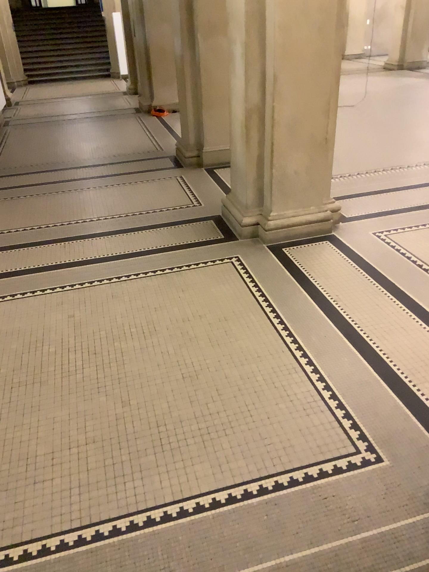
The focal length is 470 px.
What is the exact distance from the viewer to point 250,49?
159 inches

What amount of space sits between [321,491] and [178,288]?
2168mm

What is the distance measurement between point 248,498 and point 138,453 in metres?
0.64

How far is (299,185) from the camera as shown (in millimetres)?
4543

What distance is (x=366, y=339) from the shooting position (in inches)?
129

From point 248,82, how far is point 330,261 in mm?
1755

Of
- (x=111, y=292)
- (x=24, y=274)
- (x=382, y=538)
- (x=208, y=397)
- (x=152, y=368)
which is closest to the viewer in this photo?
(x=382, y=538)

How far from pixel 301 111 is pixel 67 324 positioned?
8.90ft

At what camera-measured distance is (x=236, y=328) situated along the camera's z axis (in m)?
3.50

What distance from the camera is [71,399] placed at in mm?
2918

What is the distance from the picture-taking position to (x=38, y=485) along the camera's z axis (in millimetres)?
2393

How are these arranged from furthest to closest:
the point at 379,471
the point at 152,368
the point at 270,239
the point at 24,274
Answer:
1. the point at 270,239
2. the point at 24,274
3. the point at 152,368
4. the point at 379,471

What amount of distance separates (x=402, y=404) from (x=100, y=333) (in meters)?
2.12

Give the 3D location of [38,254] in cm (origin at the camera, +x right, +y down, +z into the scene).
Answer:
(-176, -25, 472)

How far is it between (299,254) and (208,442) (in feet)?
7.65

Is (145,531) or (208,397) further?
(208,397)

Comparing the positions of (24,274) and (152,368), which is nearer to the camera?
(152,368)

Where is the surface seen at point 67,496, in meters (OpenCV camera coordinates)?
(-0.72, 1.07, 2.32)

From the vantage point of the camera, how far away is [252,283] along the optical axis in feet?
13.2

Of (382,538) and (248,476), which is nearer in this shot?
(382,538)

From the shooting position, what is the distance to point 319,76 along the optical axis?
161 inches

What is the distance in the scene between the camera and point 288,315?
11.8ft

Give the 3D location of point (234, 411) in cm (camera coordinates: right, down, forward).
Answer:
(12, 77, 278)
